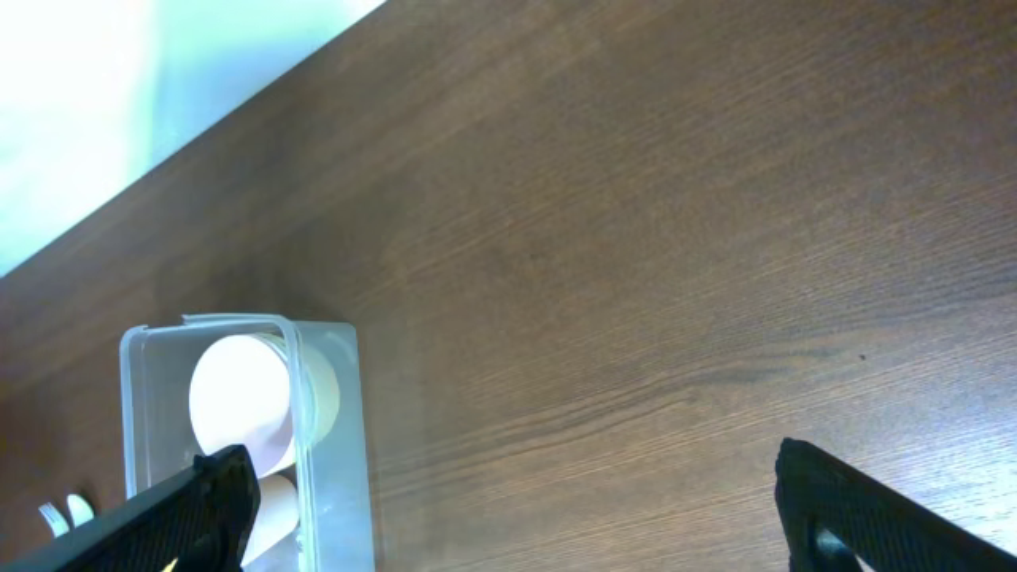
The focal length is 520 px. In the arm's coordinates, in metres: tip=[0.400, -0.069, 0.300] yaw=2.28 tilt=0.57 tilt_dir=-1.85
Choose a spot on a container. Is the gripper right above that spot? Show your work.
Container: pixel (329, 545)
Spot straight below the gripper: (642, 348)
Error right in the picture ≈ -0.237 m
Error up in the picture ≈ -0.163 m
Picture right, in the arm's axes = (cos(yaw), sin(yaw)) = (cos(2.28), sin(2.28)) = (-0.651, 0.759)
Picture up, in the arm's axes = (-sin(yaw), cos(yaw)) = (-0.759, -0.651)
Move = error right * picture right + error up * picture up = -0.237 * (-0.651, 0.759) + (-0.163) * (-0.759, -0.651) = (0.278, -0.074) m
Goal = tip + move = (0.400, -0.069) + (0.278, -0.074) = (0.678, -0.143) m
Length of the move = sqrt(0.278^2 + (-0.074)^2) = 0.288 m
Lined up (within 0.02 m)? 0.288 >= 0.02, so no
